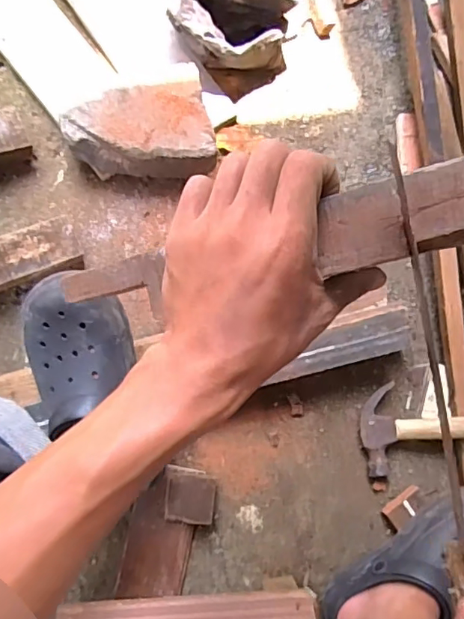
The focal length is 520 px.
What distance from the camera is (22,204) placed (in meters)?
0.757

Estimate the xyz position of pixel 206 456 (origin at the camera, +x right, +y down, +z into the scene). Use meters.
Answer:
(-0.035, 0.204, 0.711)

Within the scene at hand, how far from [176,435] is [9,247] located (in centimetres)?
51.6

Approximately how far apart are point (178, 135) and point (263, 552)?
57.6cm

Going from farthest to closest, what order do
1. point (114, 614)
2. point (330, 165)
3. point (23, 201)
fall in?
point (23, 201), point (114, 614), point (330, 165)

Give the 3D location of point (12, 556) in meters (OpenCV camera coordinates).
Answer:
(-0.104, 0.117, 0.238)

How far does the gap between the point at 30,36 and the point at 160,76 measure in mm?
203

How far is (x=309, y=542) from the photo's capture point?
0.704 m

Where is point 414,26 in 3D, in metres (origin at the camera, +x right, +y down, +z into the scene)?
(0.263, -0.406, 0.770)

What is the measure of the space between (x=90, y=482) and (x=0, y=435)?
0.766ft

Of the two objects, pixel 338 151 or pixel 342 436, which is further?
pixel 338 151

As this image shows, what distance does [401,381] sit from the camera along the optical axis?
764 mm

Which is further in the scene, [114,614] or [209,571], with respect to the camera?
[209,571]

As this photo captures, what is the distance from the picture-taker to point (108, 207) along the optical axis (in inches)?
30.28

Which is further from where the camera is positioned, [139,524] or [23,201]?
[23,201]

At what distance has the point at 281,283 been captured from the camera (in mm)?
252

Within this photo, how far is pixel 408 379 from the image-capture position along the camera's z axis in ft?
2.508

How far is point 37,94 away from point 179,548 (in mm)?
682

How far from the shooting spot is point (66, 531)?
244 millimetres

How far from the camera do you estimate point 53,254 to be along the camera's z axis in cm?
69.8

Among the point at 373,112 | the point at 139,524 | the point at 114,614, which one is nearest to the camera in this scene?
the point at 114,614

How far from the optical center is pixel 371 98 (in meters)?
0.846

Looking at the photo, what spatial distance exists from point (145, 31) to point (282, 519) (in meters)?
0.772
